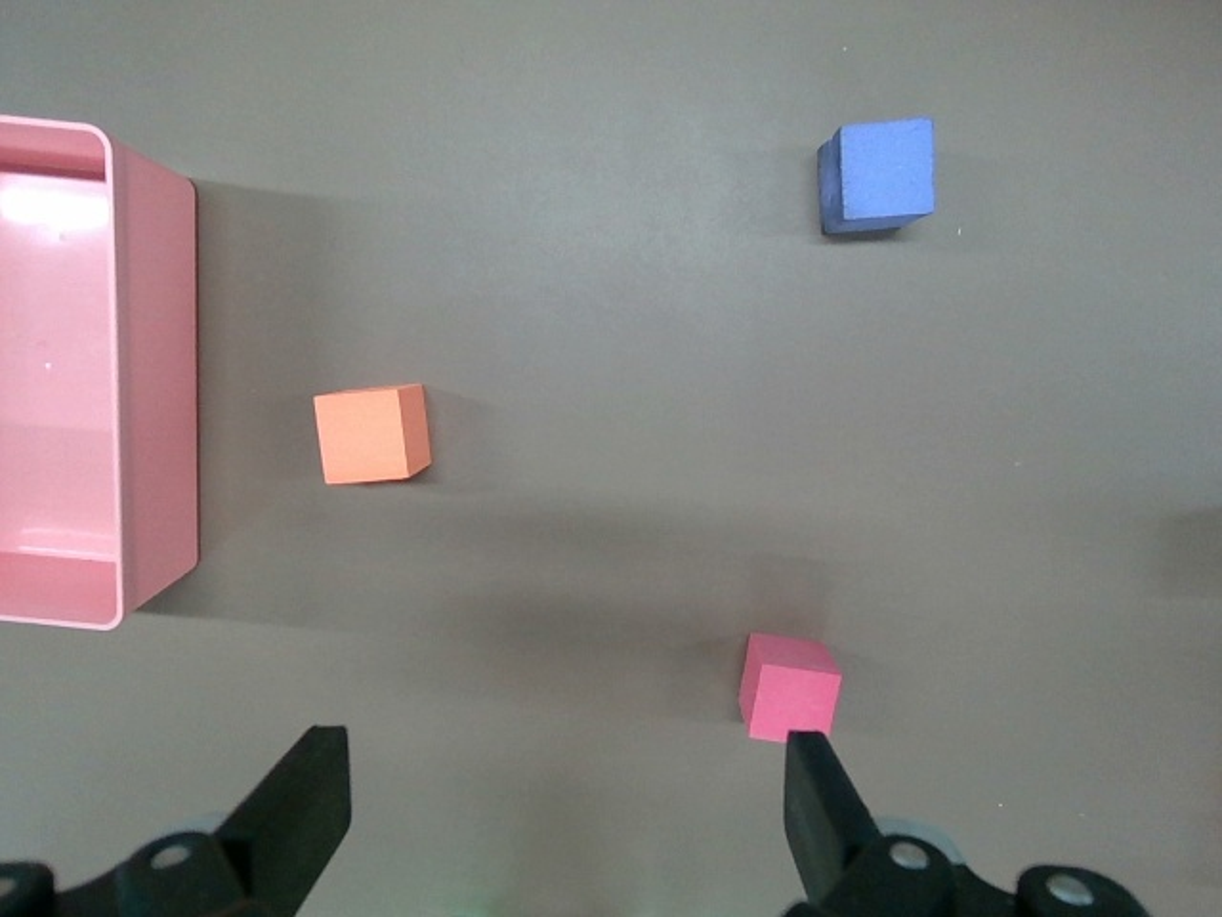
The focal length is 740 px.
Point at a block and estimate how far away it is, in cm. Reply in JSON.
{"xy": [371, 428], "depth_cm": 50.3}
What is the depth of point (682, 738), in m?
0.605
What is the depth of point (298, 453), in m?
0.572
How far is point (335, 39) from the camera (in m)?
0.519
